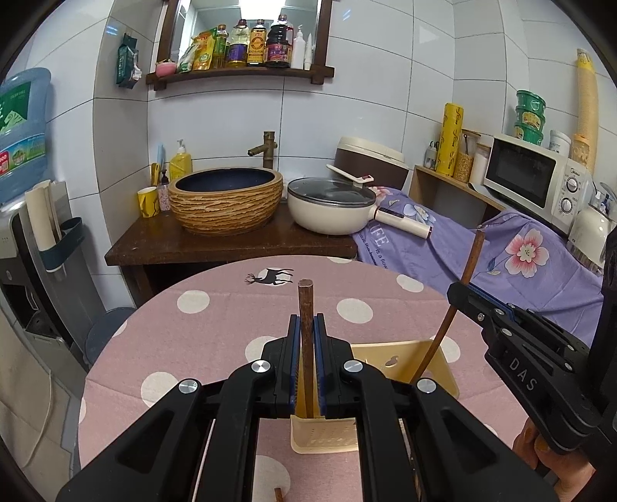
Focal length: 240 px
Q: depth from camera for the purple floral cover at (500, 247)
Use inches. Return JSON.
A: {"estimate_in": 23.2}
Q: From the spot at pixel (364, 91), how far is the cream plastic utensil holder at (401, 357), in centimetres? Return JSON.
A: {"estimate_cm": 107.6}
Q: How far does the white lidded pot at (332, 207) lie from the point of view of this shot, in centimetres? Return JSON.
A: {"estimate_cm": 63.5}
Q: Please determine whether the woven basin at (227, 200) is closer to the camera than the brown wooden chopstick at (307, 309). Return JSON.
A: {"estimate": false}
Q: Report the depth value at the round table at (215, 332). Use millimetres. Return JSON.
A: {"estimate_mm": 379}
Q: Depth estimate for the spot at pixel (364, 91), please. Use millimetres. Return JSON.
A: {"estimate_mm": 845}
